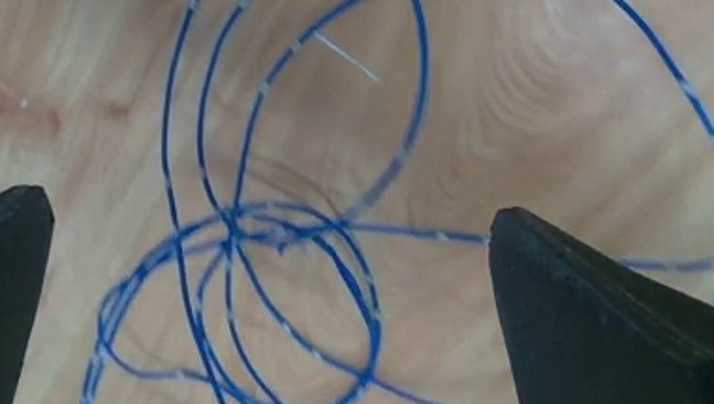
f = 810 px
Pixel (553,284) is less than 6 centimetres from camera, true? no
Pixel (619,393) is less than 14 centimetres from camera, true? yes
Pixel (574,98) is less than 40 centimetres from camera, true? yes
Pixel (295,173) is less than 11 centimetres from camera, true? no
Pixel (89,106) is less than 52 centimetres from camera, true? yes
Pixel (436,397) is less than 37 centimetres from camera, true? yes
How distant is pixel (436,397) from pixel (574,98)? 10.9 centimetres
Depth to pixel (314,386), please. 27.0 centimetres
